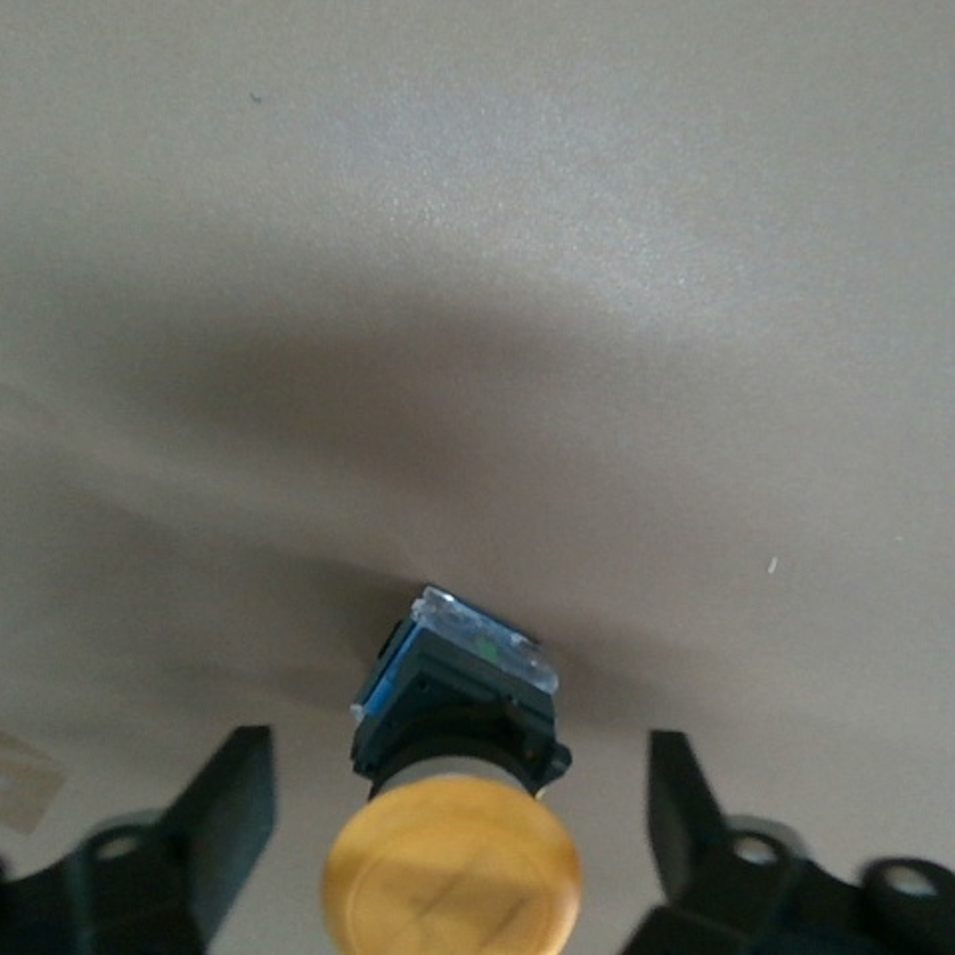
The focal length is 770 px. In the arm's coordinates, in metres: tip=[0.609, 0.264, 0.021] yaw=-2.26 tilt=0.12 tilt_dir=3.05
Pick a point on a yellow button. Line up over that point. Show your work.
Yellow button: at (454, 864)
Going straight down, the gripper lands at: (466, 700)
Offset right in the picture: about -0.002 m
Offset up in the picture: about 0.017 m (as if seen from straight overhead; perspective puts the point's pixel below the landing spot)
Picture right, in the arm's axes = (cos(yaw), sin(yaw)) = (cos(-2.26), sin(-2.26)) = (-0.636, -0.772)
Picture up, in the arm's axes = (-sin(yaw), cos(yaw)) = (0.772, -0.636)
Move = offset right * picture right + offset up * picture up = -0.002 * (-0.636, -0.772) + 0.017 * (0.772, -0.636) = (0.014, -0.009) m
Target = tip + move = (0.609, 0.264) + (0.014, -0.009) = (0.623, 0.255) m
Distance to move = sqrt(0.014^2 + (-0.009)^2) = 0.017 m
Lined up before moving (within 0.02 m)? 0.017 < 0.02, so yes
